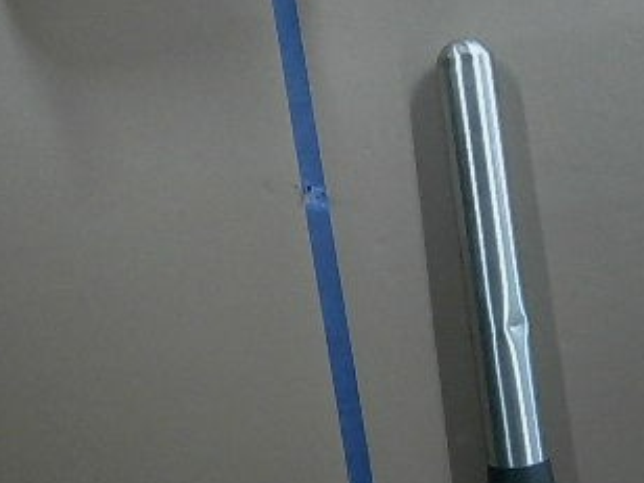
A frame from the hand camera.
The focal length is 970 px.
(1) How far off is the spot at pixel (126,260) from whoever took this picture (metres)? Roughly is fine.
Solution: 0.41 meters
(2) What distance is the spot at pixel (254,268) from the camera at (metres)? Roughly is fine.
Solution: 0.41 meters
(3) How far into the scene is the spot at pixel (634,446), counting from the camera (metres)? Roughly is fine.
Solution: 0.41 meters
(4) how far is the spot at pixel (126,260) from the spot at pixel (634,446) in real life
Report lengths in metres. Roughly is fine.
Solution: 0.23 meters
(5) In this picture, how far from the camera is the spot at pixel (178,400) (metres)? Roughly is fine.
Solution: 0.41 meters
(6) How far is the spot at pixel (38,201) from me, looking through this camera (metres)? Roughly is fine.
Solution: 0.41 meters
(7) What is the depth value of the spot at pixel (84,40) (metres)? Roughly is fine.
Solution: 0.41 meters
